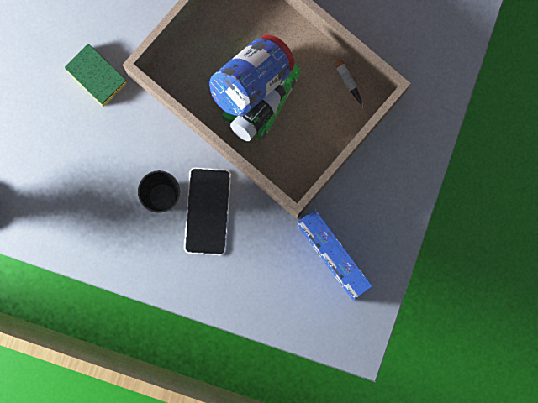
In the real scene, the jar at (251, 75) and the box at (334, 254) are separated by thirty-five centimetres, point to point.
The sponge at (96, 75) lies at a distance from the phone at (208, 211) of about thirty-one centimetres.
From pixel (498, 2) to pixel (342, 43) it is thirty centimetres.
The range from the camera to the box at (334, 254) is two hundred ninety-four centimetres.
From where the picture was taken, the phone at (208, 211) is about three hundred four centimetres away.
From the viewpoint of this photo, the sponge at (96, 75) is three hundred three centimetres away.
